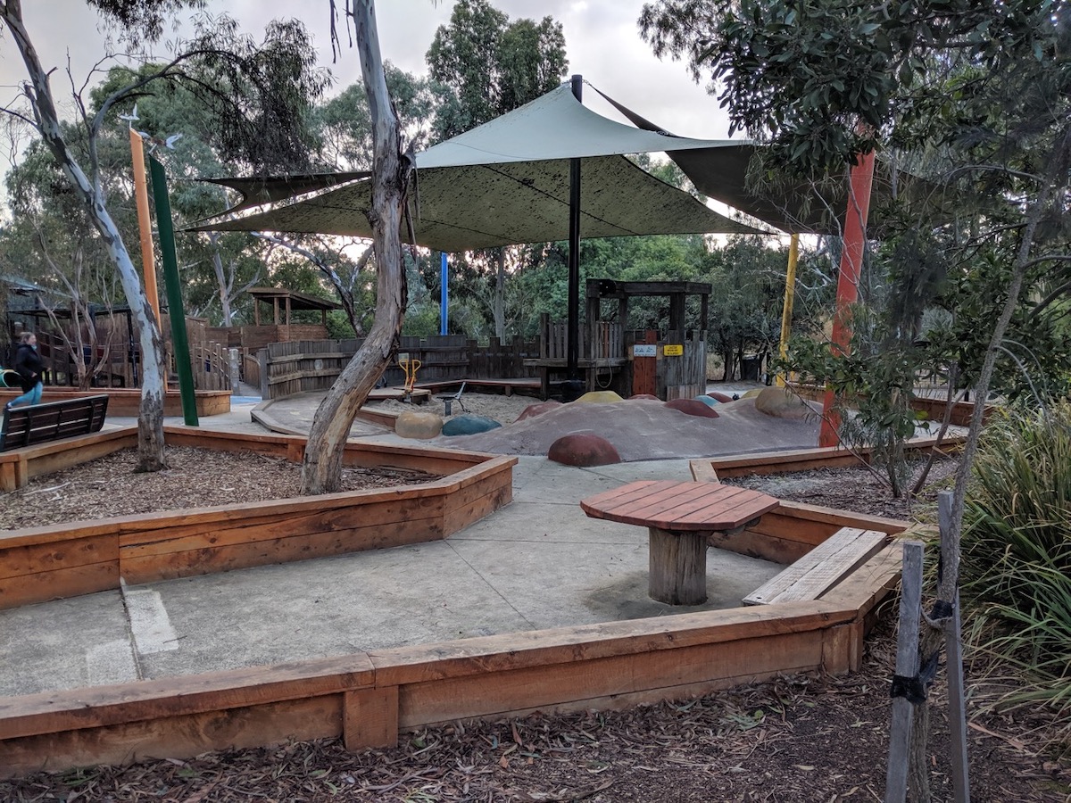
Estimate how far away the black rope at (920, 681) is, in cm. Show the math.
Opposite edges: (933, 651), (918, 705)
Actual size ≈ 12.8 cm
Apparent size = √((933 - 918)² + (705 - 651)²) = 56 px
Focal length ≈ 750 px
Distance = focal length × actual size / apparent size = 750 × 12.8 / 56 = 171.4 cm
